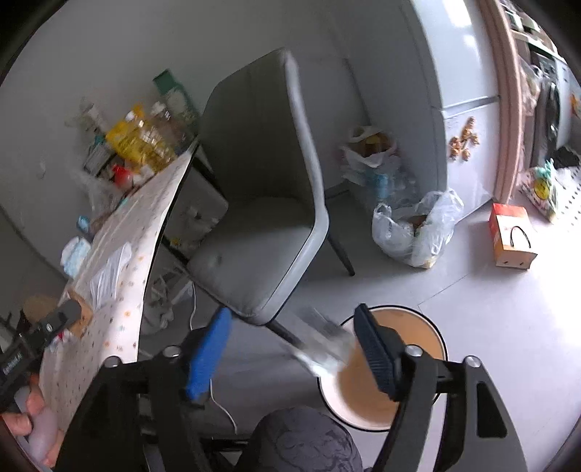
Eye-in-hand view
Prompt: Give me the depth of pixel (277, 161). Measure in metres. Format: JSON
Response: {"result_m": 0.638}

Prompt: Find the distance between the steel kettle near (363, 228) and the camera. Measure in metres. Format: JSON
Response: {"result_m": null}

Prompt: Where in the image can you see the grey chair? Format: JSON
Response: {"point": [261, 218]}

